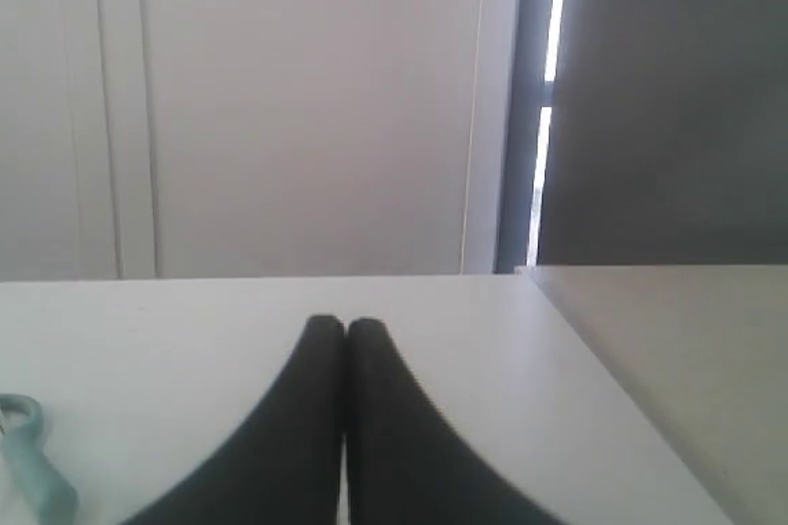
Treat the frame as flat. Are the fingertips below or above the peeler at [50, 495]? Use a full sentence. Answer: The fingertips appear above the peeler at [50, 495] in the frame.
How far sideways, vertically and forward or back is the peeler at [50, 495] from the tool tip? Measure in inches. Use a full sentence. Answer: The hand-frame displacement from the fingertips to the peeler at [50, 495] is 6.9 inches left, 9.7 inches down and 8.8 inches forward.
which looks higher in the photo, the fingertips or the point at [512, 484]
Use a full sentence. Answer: In the photo, the fingertips appear higher than the point at [512, 484].
